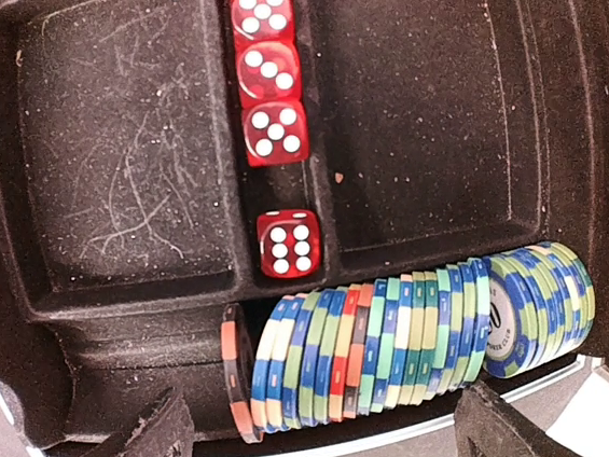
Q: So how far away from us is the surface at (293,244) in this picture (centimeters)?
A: 9.6 cm
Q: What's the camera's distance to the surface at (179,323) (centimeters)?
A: 10.9 cm
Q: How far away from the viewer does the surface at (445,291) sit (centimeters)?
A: 9.0 cm
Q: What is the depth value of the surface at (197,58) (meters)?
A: 0.096 m
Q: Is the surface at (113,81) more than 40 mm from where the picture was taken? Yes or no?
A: yes
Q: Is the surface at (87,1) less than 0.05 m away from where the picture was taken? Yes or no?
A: no
